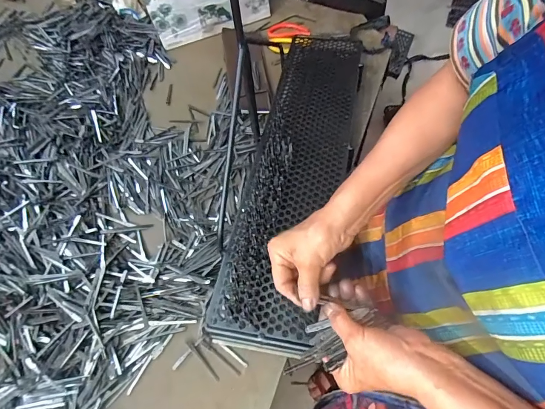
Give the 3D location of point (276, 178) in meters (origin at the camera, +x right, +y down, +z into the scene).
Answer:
(0.007, -0.039, 0.497)

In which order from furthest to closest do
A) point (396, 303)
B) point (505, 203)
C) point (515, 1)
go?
point (396, 303)
point (515, 1)
point (505, 203)

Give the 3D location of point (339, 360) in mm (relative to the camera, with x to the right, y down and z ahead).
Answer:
(66, 153, 322)

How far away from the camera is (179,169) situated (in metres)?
0.610

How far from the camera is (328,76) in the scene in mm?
636

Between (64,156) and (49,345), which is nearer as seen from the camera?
(49,345)

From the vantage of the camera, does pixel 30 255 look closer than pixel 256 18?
Yes

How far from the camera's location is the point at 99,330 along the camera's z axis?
0.463m

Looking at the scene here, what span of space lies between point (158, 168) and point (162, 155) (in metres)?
0.030

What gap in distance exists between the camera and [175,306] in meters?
0.480

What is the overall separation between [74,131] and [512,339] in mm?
745

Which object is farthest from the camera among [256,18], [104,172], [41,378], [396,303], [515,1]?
[256,18]

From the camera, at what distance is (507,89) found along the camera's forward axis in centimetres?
23.4

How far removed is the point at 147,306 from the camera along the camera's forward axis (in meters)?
0.482

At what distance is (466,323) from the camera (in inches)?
12.04

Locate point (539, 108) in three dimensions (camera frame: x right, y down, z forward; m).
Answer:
(0.174, -0.062, 0.205)

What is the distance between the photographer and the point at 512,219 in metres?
0.216

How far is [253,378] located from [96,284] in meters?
0.258

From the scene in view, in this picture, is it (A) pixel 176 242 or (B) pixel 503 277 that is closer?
(B) pixel 503 277

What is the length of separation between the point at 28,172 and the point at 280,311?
20.62 inches

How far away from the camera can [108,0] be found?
903 millimetres

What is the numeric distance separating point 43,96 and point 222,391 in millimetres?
712

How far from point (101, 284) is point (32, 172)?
0.899ft
